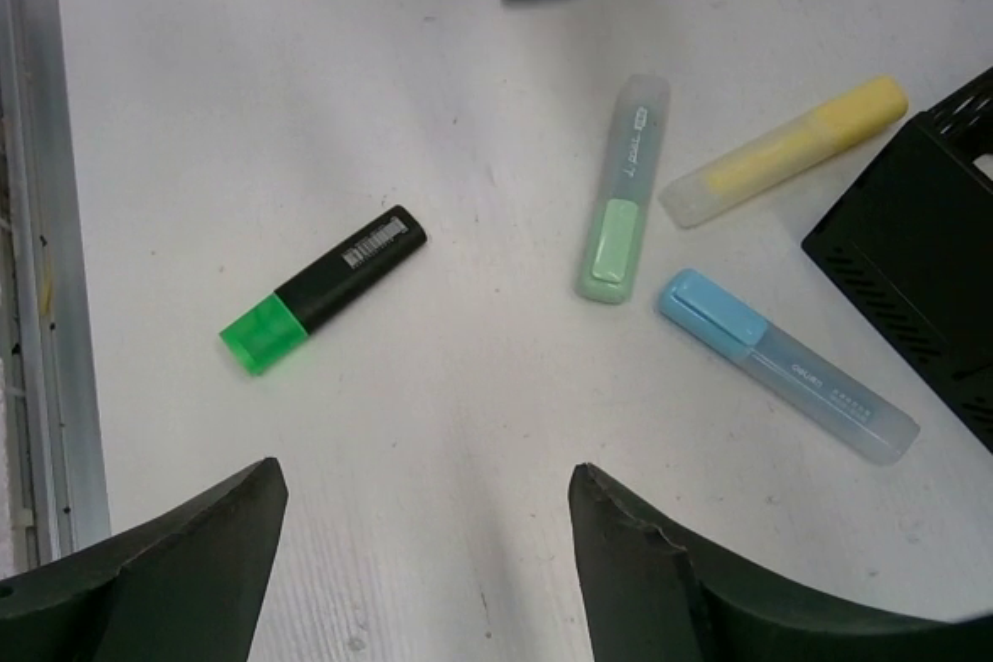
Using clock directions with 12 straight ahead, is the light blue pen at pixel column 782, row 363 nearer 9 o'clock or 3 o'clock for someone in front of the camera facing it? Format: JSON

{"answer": "9 o'clock"}

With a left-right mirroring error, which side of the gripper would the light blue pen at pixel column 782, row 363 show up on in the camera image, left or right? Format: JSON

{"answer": "left"}

